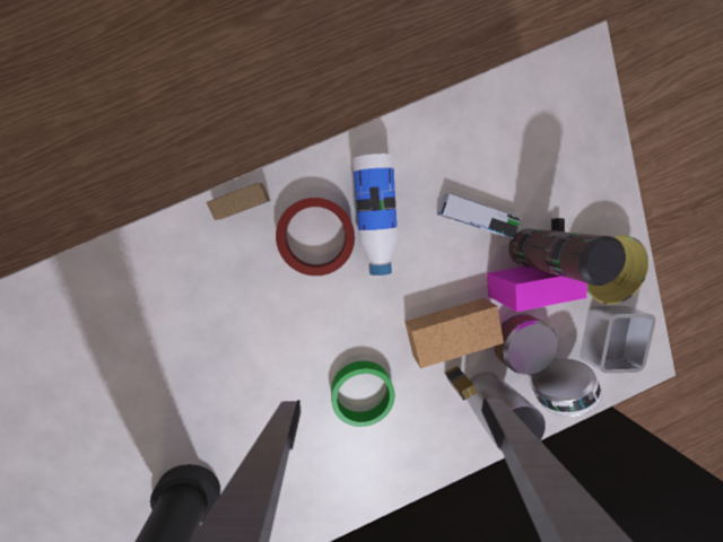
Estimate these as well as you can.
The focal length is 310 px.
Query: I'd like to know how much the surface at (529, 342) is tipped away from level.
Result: 0 deg
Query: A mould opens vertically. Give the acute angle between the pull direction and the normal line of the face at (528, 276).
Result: 89 deg
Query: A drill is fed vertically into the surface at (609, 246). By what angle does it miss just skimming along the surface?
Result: 88 deg
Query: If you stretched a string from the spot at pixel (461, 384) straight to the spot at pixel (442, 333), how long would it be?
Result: 8.2 centimetres
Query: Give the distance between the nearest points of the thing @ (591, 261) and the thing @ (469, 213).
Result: 0.7 centimetres
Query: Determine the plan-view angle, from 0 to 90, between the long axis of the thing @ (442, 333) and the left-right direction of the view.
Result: 15 deg
